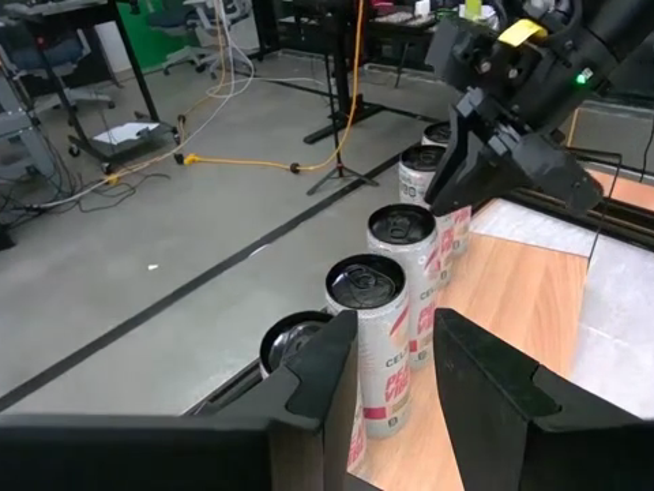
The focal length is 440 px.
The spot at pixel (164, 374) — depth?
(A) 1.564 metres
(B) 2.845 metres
(A)

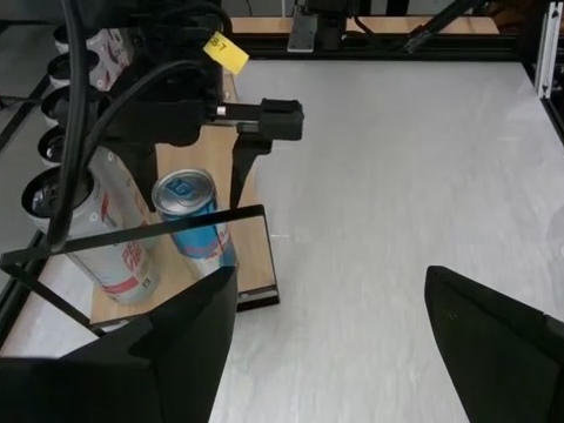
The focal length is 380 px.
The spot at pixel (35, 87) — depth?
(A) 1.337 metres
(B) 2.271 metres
(B)

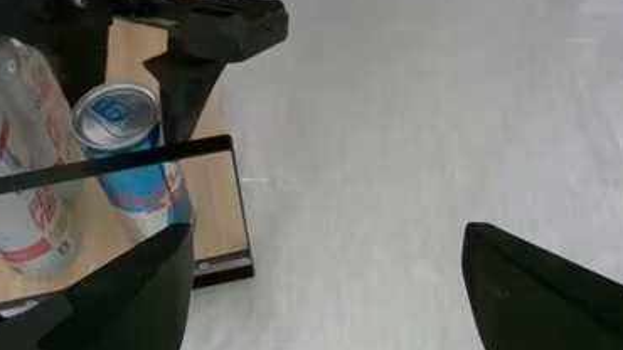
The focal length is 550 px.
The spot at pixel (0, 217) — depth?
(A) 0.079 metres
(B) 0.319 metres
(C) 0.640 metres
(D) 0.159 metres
(B)

